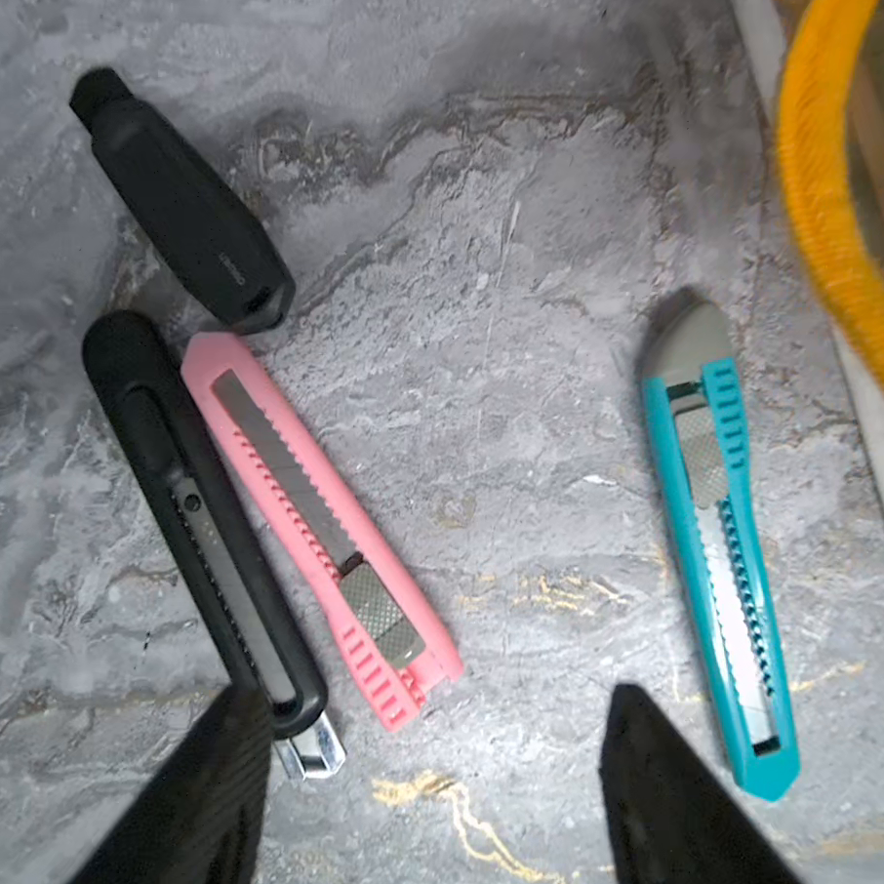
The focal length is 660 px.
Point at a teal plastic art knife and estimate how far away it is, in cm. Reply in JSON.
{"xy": [695, 423], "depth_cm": 22.0}
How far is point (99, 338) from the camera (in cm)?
22.5
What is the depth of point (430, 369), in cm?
23.7
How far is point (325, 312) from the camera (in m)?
0.238
